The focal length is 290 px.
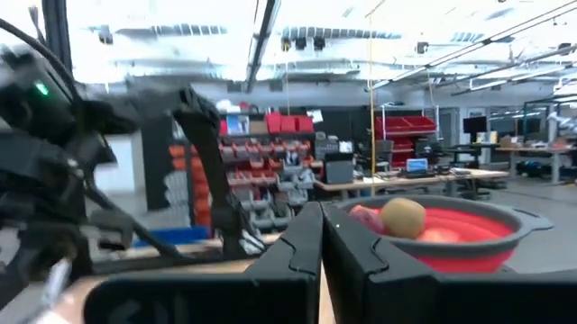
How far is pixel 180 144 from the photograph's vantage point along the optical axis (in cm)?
288.3

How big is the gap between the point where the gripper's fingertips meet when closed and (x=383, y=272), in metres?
0.053

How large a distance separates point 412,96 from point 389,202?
564.8 cm

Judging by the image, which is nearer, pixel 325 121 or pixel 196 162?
pixel 196 162

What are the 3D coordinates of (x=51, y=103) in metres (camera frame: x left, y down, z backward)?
(0.244, -0.062, -0.294)

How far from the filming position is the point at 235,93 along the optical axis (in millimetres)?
5215

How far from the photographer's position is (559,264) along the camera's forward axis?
2439 mm

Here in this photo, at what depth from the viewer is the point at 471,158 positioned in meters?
5.015

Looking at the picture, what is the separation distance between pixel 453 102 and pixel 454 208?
5.877 metres

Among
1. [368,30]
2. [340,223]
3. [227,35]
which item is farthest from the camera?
[368,30]

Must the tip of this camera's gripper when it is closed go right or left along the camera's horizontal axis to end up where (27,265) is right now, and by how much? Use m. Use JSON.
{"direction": "left", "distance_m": 0.236}

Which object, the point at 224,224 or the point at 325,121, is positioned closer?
the point at 224,224

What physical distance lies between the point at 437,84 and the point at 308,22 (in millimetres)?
2811

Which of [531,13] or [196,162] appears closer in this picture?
[196,162]

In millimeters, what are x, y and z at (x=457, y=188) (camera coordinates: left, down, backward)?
(-1702, 251, -2925)

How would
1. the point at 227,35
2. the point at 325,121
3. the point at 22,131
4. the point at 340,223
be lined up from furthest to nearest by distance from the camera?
the point at 325,121 > the point at 227,35 > the point at 22,131 > the point at 340,223

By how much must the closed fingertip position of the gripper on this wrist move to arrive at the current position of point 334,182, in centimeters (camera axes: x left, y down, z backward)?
(-36.5, 13.8, -235.4)

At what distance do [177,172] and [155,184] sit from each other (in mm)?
1775

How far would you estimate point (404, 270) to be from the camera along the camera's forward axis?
0.190 feet

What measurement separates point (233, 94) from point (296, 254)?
539.6 cm

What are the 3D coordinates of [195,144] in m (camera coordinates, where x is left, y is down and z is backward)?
(0.212, -0.043, -0.650)

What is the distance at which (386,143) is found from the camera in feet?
15.121

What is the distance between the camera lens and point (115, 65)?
4.517 metres

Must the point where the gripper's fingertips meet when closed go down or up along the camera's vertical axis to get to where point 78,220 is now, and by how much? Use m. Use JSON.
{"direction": "down", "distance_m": 0.038}

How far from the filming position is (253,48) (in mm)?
3434

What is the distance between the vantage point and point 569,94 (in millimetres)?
5094

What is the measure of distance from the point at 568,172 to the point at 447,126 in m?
2.386
